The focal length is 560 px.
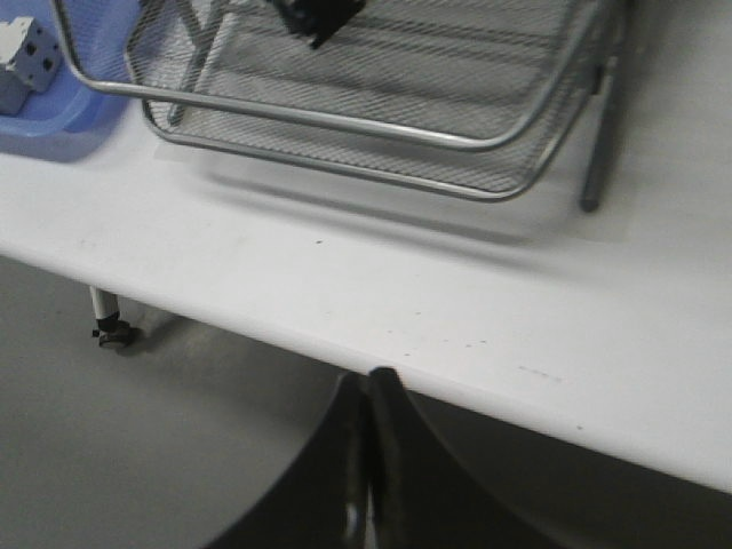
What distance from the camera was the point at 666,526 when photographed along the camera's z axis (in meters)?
0.86

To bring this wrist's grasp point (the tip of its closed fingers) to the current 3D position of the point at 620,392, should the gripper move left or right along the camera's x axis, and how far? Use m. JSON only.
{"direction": "right", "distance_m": 0.118}

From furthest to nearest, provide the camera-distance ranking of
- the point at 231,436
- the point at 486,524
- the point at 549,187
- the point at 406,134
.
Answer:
the point at 231,436, the point at 549,187, the point at 406,134, the point at 486,524

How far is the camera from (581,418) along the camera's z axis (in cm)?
26.6

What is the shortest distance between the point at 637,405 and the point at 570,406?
2.9 cm

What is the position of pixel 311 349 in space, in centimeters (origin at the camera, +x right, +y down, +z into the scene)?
(-2.9, 5.0, 32.0)

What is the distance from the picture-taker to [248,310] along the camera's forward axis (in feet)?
1.11

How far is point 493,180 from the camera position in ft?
0.90

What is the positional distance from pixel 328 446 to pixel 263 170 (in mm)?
311

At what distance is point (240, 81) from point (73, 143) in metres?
0.14

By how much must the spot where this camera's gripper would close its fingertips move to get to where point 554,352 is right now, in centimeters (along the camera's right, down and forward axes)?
(9.2, 1.3, 16.3)

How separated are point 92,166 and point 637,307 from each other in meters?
0.37

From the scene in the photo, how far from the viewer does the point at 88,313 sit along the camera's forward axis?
1381 mm

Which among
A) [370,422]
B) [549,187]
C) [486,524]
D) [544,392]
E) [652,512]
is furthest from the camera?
[652,512]

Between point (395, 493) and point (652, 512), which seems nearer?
point (395, 493)

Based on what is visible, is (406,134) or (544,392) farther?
(544,392)

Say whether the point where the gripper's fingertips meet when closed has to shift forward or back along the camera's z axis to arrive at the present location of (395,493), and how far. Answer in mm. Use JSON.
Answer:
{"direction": "back", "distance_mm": 46}

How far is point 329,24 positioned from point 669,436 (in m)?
0.24

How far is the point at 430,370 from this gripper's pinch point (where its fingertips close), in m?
0.18

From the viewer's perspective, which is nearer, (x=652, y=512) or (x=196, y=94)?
(x=196, y=94)

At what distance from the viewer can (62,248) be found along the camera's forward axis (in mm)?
396

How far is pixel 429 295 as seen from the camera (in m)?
0.31

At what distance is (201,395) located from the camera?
47.99 inches

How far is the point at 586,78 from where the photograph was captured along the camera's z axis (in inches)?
9.88

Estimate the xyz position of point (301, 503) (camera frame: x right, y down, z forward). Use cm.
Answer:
(-0.7, 2.9, 6.9)

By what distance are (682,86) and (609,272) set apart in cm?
11.8

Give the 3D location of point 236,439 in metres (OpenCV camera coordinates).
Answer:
(-0.258, 0.365, 1.158)
